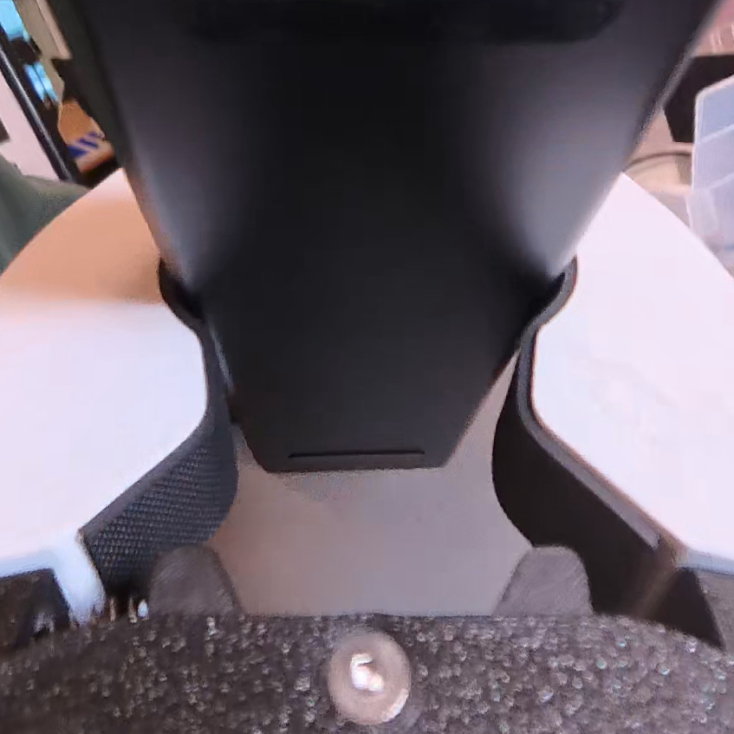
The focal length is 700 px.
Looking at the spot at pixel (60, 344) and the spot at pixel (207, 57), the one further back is the spot at pixel (60, 344).
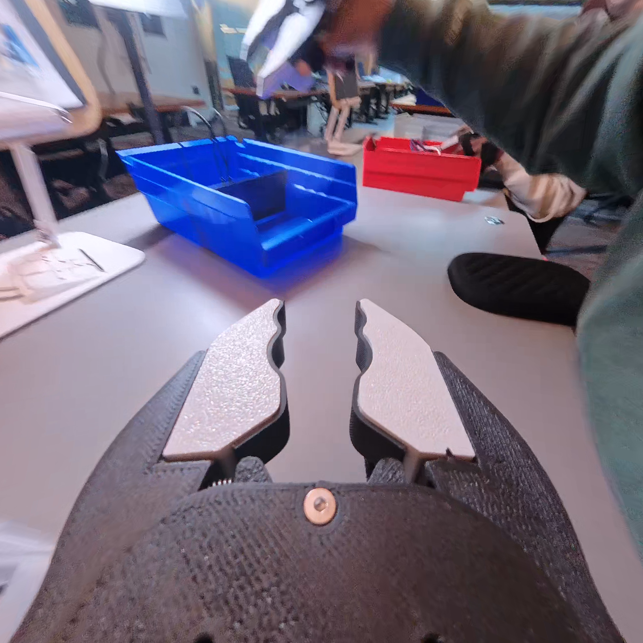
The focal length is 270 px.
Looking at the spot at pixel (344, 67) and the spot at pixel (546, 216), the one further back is the spot at pixel (546, 216).
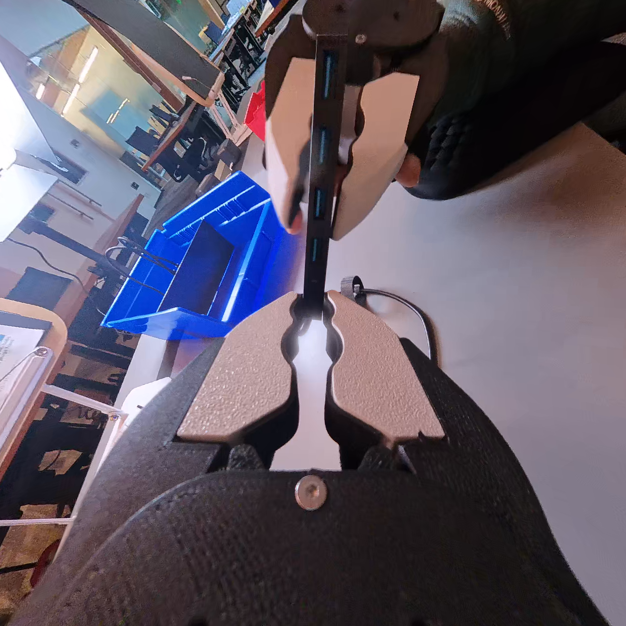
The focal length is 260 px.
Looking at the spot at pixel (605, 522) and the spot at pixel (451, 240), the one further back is the spot at pixel (451, 240).
